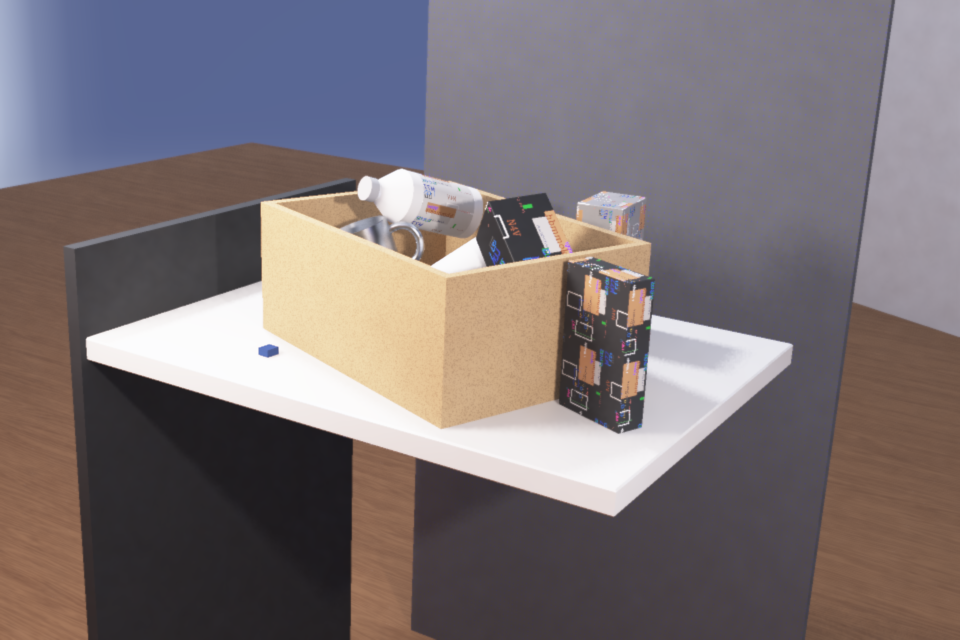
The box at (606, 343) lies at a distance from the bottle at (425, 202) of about 0.36 m.
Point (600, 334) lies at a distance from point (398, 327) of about 0.22 m.
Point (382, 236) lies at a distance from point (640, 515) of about 0.84 m.
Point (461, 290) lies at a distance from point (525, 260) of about 0.13 m.
